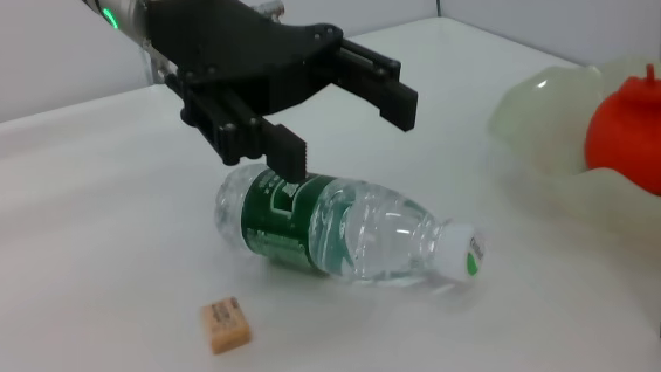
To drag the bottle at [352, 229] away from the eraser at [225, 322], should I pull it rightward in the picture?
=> Yes
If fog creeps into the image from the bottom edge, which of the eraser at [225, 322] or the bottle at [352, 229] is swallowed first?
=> The eraser
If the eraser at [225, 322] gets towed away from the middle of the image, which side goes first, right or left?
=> Left
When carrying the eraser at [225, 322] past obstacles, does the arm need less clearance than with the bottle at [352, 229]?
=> Yes
